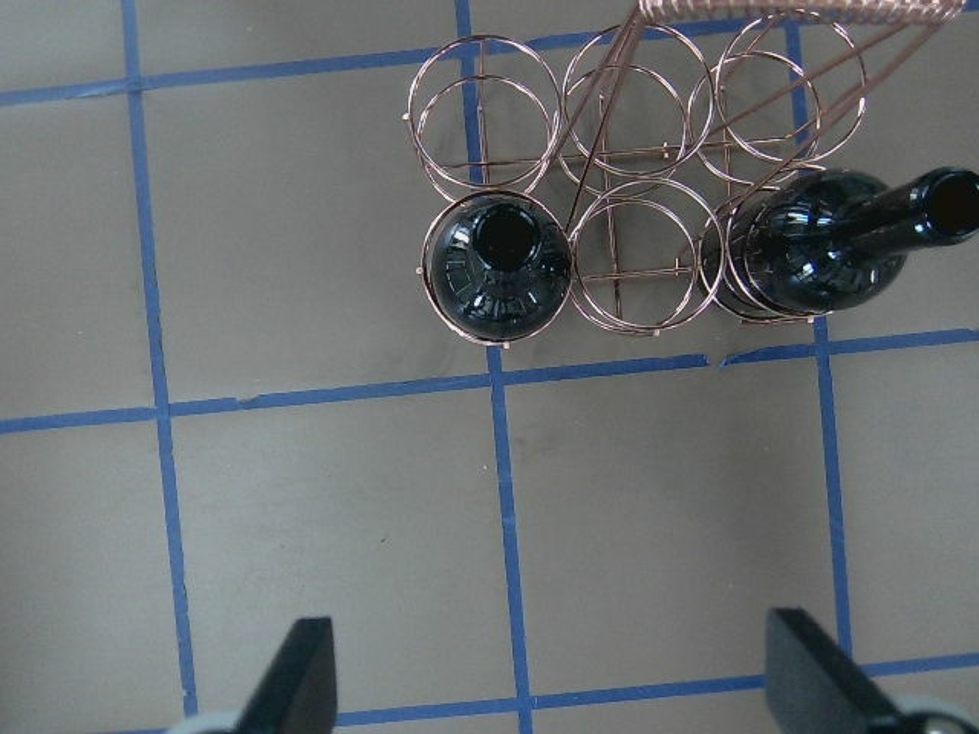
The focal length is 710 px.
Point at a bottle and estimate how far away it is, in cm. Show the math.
Location: (831, 237)
Edges: (847, 171), (849, 306)
Apparent span = √((849 − 847)² + (306 − 171)²) = 135 px
True span ≈ 6.6 cm
Distance from the camera = focal length × true span / apparent span = 710 × 6.6 / 135 = 34.7 cm
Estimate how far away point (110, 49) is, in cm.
51.2
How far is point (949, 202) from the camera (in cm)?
26.0
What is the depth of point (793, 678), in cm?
13.2
